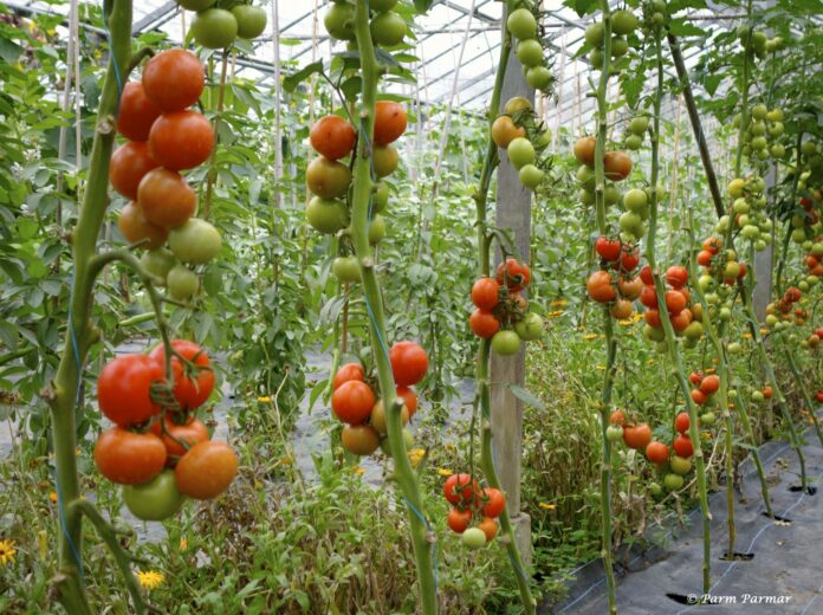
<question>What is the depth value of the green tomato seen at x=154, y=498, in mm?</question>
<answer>1060 millimetres</answer>
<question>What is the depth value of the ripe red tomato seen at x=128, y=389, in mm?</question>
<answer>1036 millimetres</answer>
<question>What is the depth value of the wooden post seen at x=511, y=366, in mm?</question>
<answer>2784 millimetres</answer>
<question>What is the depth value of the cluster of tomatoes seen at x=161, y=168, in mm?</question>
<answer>1097 millimetres</answer>
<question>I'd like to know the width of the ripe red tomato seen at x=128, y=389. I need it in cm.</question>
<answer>6.8 centimetres</answer>
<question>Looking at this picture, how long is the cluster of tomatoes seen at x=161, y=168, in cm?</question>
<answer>24.8 centimetres</answer>
